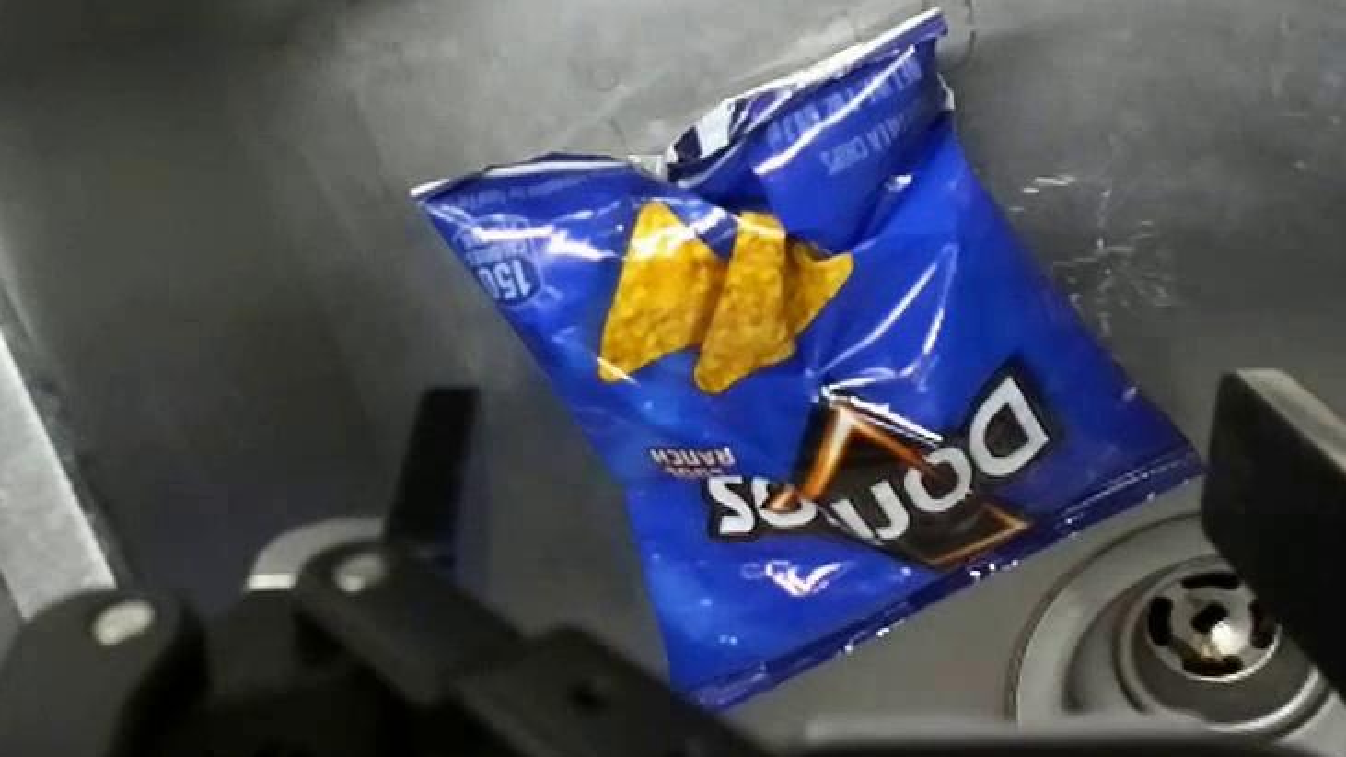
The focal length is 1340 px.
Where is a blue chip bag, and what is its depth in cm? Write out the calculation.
Location: (855, 406)
Edge pixels: (698, 123), (946, 590)
Size in pixels = sqrt((946 - 698)**2 + (590 - 123)**2) = 529 px
Actual size ~ 11.7 cm
Depth = focal length * actual size / size in pixels = 1340 * 11.7 / 529 = 29.6 cm
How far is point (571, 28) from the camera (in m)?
0.32
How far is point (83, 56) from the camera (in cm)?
25.7
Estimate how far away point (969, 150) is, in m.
0.31
